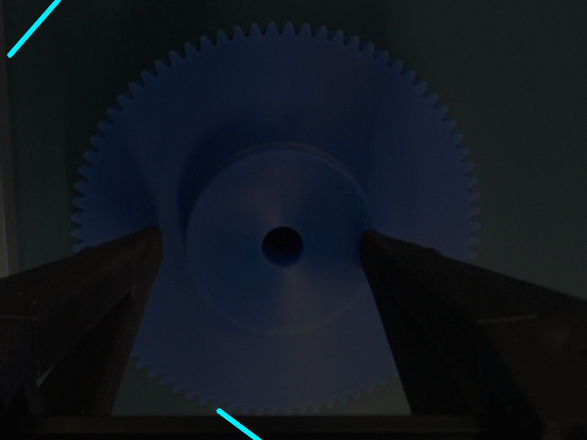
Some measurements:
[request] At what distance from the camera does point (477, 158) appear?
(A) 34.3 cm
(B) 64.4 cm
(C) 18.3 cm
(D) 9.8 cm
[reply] (C) 18.3 cm
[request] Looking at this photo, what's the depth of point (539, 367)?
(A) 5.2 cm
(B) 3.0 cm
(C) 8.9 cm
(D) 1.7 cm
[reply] (C) 8.9 cm
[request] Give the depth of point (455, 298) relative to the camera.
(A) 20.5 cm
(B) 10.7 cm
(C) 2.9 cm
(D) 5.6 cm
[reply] (B) 10.7 cm
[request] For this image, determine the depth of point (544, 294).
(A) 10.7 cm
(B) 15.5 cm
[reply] (A) 10.7 cm
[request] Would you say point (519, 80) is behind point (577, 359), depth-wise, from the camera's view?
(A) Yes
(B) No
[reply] (A) Yes
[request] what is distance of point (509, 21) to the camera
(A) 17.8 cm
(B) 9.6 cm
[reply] (A) 17.8 cm
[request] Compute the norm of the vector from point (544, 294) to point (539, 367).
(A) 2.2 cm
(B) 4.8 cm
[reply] (A) 2.2 cm
